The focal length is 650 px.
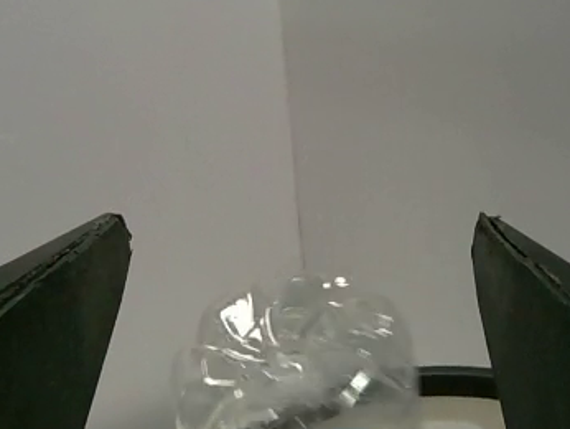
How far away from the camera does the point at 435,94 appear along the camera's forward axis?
462mm

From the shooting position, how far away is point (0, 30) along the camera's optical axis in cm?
51.6

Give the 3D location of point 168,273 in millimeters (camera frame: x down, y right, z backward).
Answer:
(56, -112, -643)

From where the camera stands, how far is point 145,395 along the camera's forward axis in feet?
2.182

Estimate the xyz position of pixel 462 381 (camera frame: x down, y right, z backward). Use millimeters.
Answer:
(69, 74, -271)

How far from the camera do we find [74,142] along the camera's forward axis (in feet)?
1.860

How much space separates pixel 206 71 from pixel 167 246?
17.2cm

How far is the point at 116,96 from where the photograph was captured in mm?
573

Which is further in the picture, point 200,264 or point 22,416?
point 200,264

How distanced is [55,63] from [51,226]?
0.463ft

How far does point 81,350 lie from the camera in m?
0.127

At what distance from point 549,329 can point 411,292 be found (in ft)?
1.508

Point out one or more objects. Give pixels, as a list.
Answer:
- clear bottle (300,413)

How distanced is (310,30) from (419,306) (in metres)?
0.267

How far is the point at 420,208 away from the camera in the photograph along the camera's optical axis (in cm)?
51.1

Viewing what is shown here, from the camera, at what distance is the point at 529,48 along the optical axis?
0.378m

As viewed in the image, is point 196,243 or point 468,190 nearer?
point 468,190
